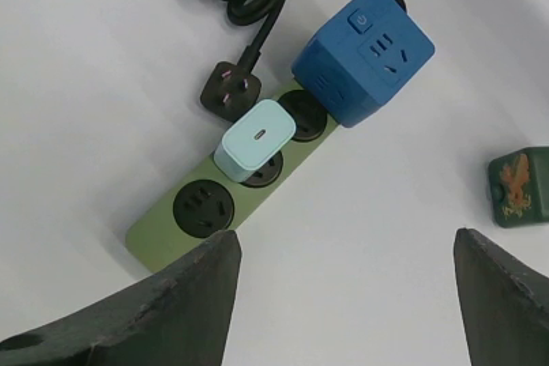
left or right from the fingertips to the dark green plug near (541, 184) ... Right
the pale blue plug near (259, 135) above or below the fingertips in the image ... Above
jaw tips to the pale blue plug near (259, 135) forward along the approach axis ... 0.134 meters
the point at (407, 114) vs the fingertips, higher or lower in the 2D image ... Higher
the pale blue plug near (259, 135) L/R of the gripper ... Left
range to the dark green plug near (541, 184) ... 0.385 meters
